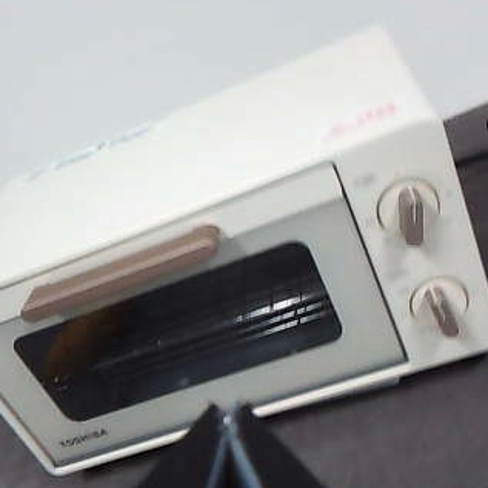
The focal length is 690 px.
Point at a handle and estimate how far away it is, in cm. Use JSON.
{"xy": [188, 250], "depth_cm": 41.2}
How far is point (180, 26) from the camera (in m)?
0.78
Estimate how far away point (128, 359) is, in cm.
49.6
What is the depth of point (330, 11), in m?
0.78
